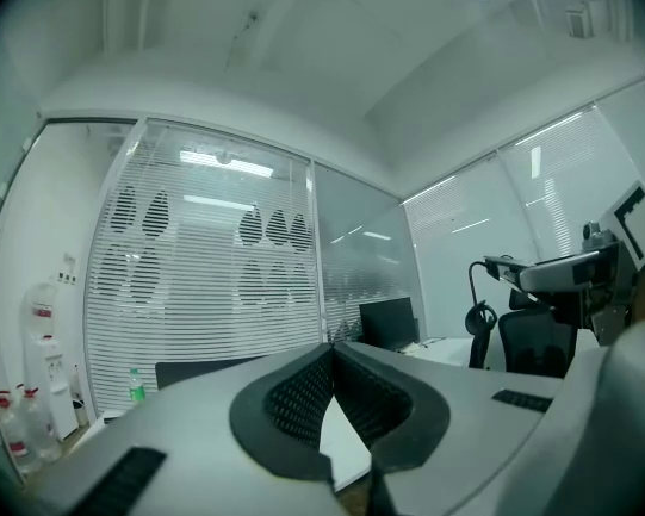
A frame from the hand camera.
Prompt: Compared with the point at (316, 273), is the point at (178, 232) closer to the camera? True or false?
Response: True.

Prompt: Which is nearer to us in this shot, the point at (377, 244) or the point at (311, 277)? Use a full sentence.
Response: Between the point at (377, 244) and the point at (311, 277), the one more in the foreground is the point at (311, 277).

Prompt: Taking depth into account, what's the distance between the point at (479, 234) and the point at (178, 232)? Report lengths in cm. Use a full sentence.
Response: The distance from the point at (479, 234) to the point at (178, 232) is 217.1 centimeters.

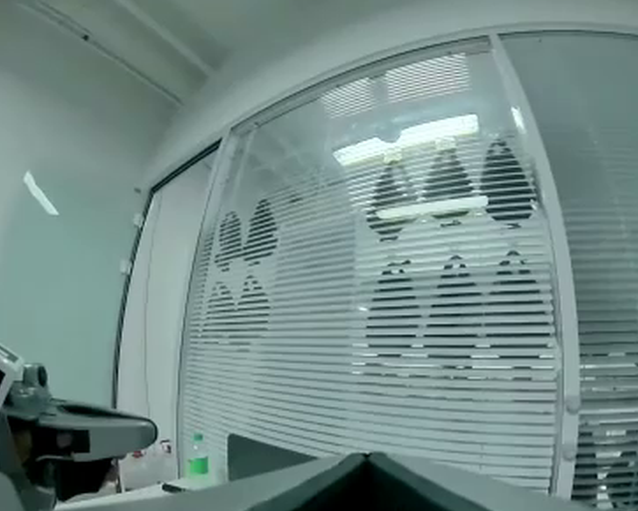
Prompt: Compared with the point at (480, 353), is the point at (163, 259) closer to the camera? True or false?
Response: False.

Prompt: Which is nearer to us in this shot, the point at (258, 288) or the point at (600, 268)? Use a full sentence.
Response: Between the point at (258, 288) and the point at (600, 268), the one more in the foreground is the point at (600, 268).

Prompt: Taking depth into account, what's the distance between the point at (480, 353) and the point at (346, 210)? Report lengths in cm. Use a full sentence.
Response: The distance from the point at (480, 353) to the point at (346, 210) is 54.6 centimeters.

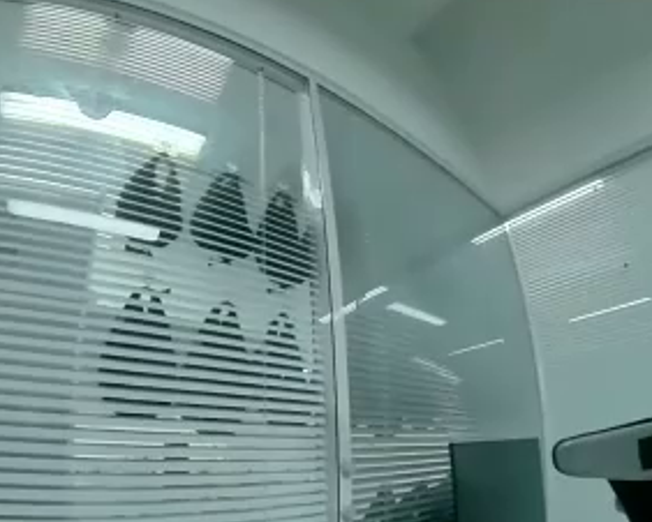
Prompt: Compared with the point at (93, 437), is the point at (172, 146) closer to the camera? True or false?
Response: False.

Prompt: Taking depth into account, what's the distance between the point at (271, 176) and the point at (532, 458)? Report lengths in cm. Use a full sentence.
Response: The distance from the point at (271, 176) to the point at (532, 458) is 108.0 centimeters.

